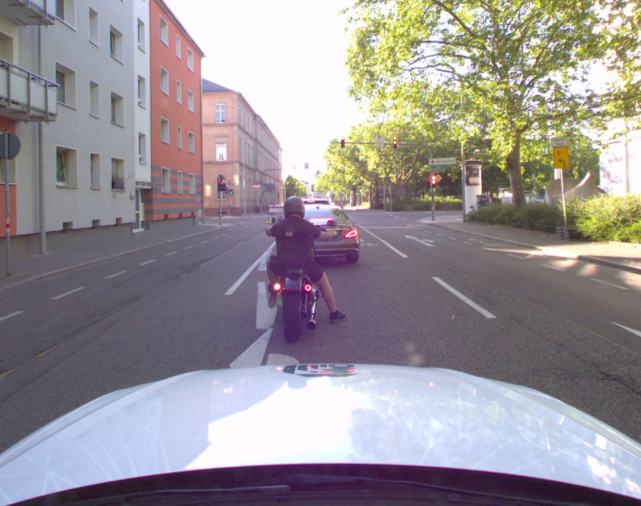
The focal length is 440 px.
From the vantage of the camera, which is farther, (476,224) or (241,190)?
(241,190)

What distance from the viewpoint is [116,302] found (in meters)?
7.29

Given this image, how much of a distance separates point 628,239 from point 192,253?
12970 millimetres

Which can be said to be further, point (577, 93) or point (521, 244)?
point (577, 93)

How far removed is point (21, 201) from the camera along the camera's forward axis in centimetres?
1227

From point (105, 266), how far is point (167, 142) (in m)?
14.7

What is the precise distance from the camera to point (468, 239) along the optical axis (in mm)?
17257

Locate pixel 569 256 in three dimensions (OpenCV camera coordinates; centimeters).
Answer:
(668, 4, 1199)

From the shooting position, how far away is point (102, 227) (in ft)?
56.6

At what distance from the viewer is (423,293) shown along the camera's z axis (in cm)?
730

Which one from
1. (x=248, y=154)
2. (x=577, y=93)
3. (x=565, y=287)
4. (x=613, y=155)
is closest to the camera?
(x=565, y=287)

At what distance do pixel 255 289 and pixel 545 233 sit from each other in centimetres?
1386

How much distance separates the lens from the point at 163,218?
23573 millimetres

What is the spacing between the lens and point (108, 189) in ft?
56.9

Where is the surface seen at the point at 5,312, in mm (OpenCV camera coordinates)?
(-4828, 875, 6751)

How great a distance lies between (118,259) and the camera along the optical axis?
41.8ft

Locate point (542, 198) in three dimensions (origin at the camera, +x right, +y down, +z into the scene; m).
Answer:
(9.18, -2.28, 18.17)

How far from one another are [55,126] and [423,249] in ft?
40.5

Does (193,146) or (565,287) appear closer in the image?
(565,287)

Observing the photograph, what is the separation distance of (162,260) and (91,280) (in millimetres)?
3009

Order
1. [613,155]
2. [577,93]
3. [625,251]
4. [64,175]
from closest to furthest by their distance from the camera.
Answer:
[625,251], [64,175], [577,93], [613,155]

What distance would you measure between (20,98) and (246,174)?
42.6 m

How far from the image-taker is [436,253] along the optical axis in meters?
12.6
